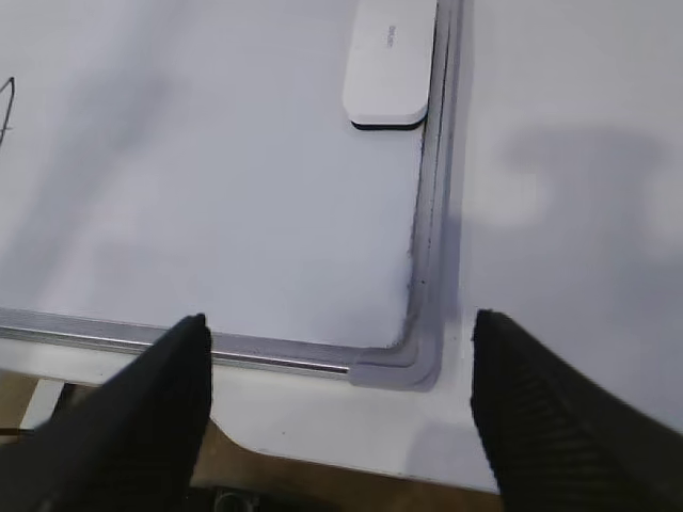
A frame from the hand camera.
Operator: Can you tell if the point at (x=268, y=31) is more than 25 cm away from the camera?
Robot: Yes
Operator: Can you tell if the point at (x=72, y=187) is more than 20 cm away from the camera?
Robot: Yes
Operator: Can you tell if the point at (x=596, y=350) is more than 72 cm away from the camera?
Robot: No
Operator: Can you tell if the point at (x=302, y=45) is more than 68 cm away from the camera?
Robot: No
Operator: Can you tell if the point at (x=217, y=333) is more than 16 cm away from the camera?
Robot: Yes
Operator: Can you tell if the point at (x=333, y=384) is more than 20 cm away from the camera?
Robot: Yes
